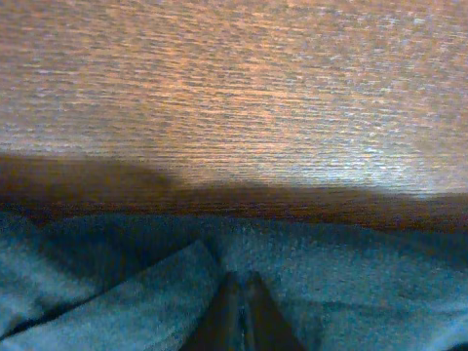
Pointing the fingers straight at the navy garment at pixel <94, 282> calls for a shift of 0.046 metres to the left and 0.000 metres up.
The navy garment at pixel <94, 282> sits 0.097 metres from the camera.
